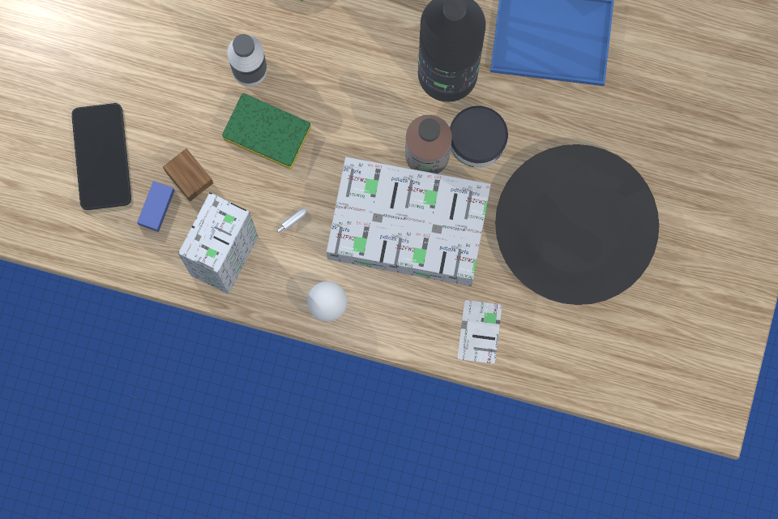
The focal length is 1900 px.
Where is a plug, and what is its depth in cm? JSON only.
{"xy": [292, 220], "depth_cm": 272.9}
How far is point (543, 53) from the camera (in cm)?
278.3
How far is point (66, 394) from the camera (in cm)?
333.7
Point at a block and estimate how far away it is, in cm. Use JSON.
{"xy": [156, 206], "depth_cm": 272.5}
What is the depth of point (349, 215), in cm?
268.2
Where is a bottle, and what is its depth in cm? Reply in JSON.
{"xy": [247, 60], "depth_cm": 267.7}
